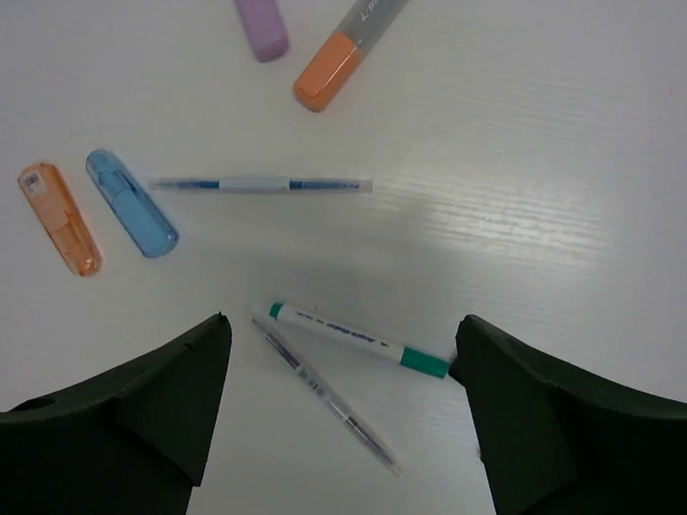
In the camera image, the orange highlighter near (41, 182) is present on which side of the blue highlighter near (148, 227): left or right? left
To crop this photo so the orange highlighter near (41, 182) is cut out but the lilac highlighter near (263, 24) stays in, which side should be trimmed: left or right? left
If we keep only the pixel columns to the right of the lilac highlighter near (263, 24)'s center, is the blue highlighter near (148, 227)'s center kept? no
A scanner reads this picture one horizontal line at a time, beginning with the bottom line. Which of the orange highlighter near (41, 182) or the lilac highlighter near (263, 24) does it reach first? the orange highlighter
